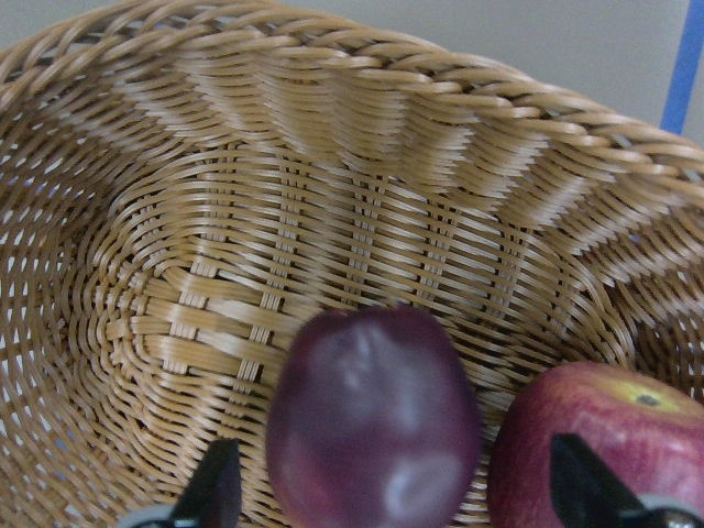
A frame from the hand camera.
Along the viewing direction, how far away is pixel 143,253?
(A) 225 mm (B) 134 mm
A
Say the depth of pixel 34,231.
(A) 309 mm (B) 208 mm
B
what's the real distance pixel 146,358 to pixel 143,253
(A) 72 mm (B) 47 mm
B
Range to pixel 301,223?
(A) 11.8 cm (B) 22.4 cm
B
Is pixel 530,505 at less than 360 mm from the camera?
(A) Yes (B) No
A
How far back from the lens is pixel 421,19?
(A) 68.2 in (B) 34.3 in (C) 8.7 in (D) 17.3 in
C
